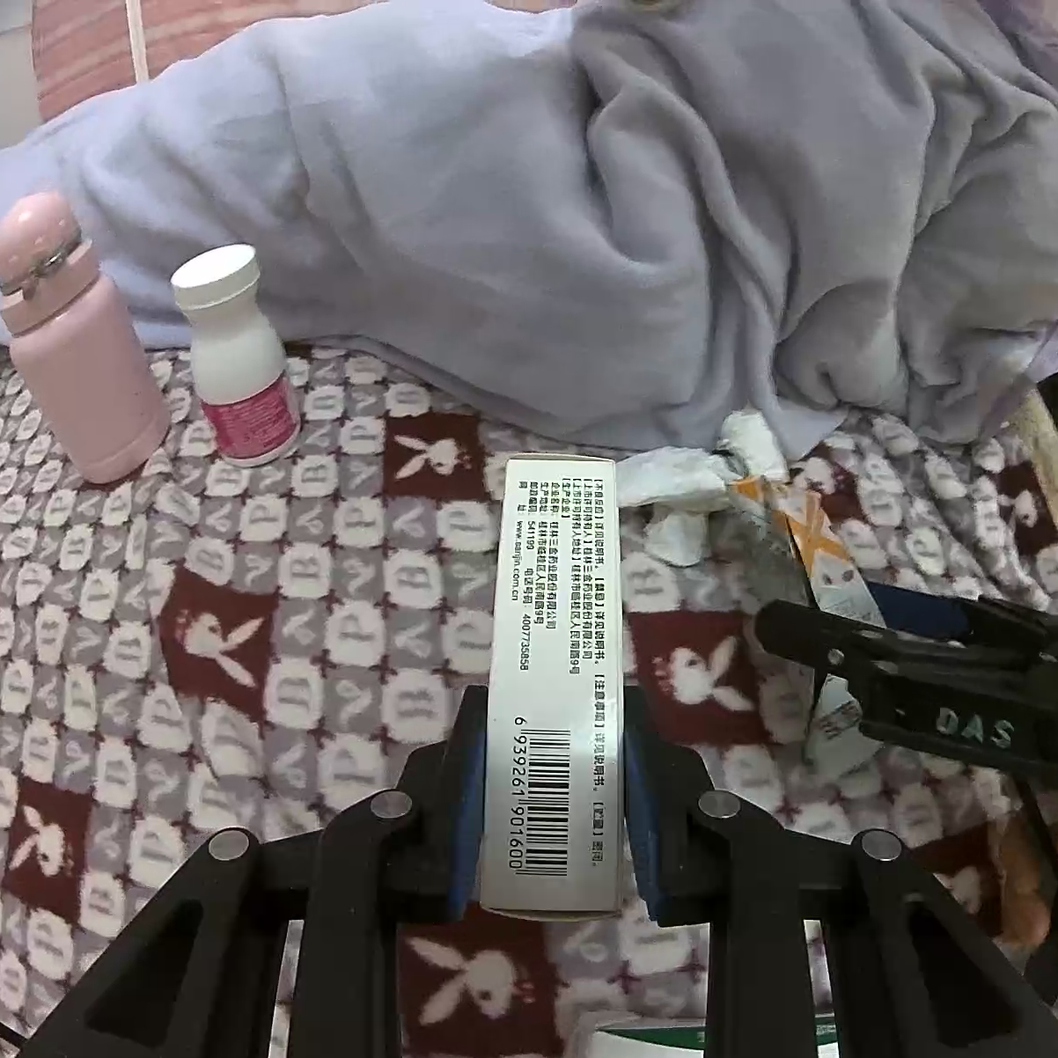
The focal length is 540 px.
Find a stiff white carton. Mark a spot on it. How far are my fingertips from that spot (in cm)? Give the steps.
Where the fingertips would meet: pixel (551, 716), depth ~ 13.1 cm
Stiff white carton: pixel (556, 670), depth ~ 10.8 cm
Ahead = object depth - fingertip depth = 10.8 - 13.1 = -2.3 cm
Right of the fingertips ~ 0.1 cm
Down from the fingertips ~ -1.6 cm
Straight-line distance = sqrt(ahead**2 + right**2 + down**2) = sqrt((-2.3)**2 + 0.1**2 + (-1.6)**2) = 2.8 cm
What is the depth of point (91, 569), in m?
0.195
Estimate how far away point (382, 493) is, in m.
0.243
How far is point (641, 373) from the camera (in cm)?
21.8
